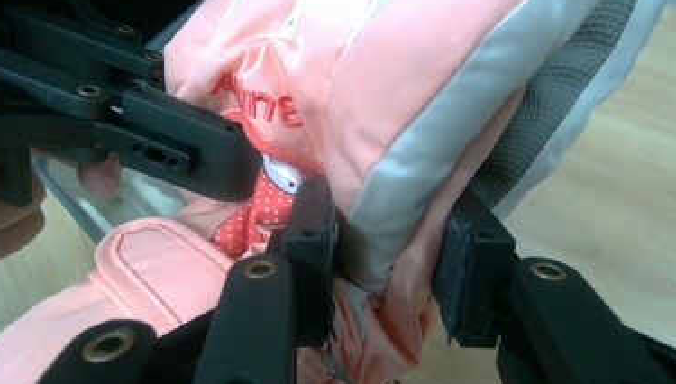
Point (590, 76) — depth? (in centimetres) 9.3 centimetres
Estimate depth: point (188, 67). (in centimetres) 10.4 centimetres
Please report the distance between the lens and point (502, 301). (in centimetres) 7.3 centimetres
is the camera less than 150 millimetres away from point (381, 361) yes
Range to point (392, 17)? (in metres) 0.069 metres
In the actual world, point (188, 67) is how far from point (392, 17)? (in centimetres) 6.0 centimetres
